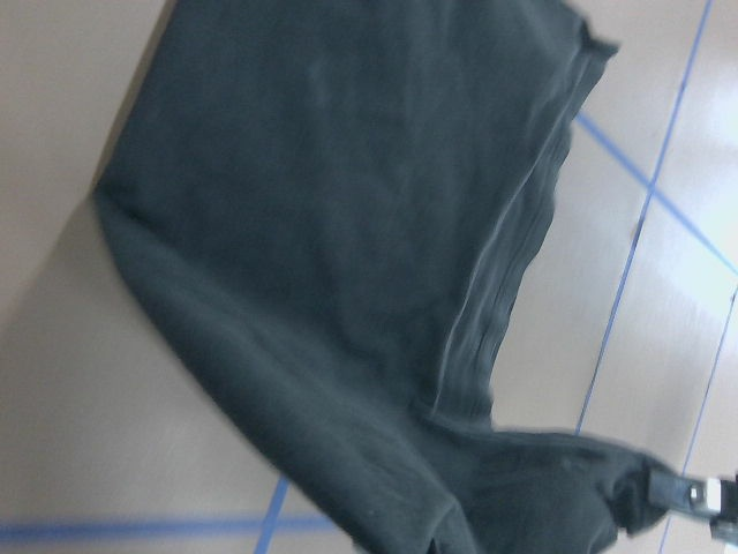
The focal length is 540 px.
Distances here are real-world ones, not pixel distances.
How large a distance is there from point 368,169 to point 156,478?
0.23 metres

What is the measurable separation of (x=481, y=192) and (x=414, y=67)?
10.9 cm

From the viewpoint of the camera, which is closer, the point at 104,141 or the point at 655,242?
the point at 104,141

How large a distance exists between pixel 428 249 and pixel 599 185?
255mm

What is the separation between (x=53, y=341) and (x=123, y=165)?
0.09 meters

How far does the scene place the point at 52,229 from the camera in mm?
257

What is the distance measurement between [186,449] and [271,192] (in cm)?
16.2

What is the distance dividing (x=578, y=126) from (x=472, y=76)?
0.16 m

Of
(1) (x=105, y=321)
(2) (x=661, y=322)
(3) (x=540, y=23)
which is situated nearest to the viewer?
(1) (x=105, y=321)

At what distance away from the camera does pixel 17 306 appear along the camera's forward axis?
255mm

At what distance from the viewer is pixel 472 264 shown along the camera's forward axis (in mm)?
418

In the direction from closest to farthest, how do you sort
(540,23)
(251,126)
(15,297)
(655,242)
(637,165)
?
1. (15,297)
2. (251,126)
3. (540,23)
4. (637,165)
5. (655,242)

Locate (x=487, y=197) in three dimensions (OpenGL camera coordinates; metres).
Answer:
(0.093, 0.065, -0.423)

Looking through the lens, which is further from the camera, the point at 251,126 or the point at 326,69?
the point at 326,69

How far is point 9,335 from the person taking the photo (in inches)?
10.03

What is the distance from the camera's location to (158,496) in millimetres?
317

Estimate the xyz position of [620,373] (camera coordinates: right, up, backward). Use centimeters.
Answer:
(31.0, -11.5, -66.0)

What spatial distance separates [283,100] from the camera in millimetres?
313

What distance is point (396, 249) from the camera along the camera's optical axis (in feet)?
1.25

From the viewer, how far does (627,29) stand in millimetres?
526

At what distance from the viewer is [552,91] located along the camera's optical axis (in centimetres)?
44.7

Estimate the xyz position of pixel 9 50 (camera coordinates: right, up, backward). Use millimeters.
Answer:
(-158, 101, -234)

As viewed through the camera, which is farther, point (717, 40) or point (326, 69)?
point (717, 40)
